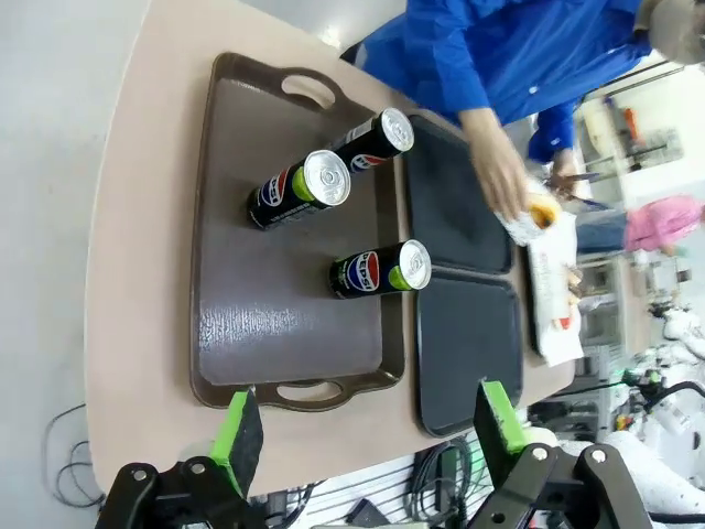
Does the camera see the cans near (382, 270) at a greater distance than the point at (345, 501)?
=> No
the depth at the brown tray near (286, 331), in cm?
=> It's roughly 43.1 cm from the lens.
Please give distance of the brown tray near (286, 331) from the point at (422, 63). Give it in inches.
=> It comes to 18.5 in.
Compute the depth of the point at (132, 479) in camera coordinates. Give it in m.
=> The point at (132, 479) sits about 0.080 m away.
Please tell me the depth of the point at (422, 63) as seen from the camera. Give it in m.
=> It's roughly 0.573 m from the lens.
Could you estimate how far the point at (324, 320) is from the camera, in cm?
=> 46.7 cm from the camera.
